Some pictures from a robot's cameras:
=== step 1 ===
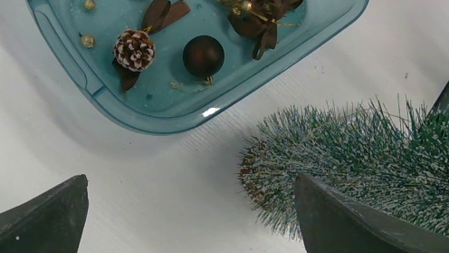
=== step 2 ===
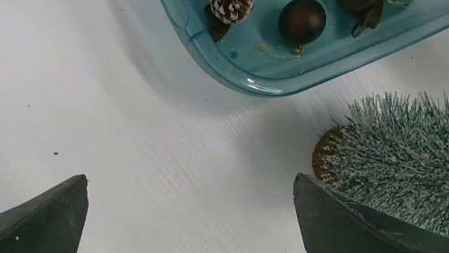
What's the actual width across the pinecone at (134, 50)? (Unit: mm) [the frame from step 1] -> 45 mm.
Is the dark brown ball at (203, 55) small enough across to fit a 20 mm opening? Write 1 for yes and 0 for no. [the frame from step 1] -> 0
